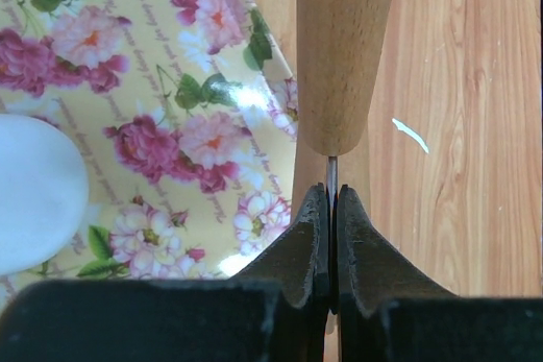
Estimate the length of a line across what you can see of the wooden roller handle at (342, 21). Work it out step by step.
Real size ≈ 2.2 cm
Edges: (297, 19), (386, 23)
Apparent size = √((386 − 297)² + (23 − 19)²) = 89 px
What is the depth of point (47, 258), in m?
0.210
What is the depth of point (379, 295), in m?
0.069
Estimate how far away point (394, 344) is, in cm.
3.1
